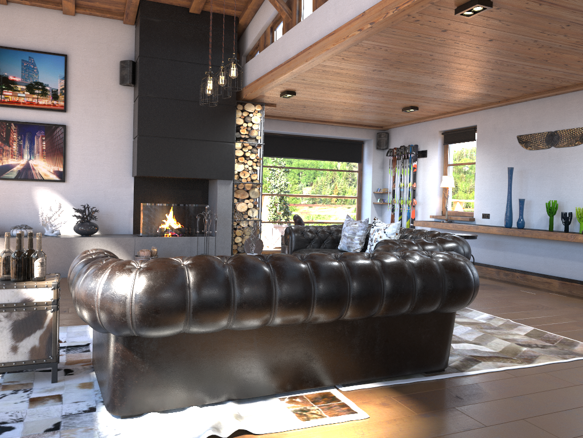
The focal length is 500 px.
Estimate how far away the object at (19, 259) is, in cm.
300.2
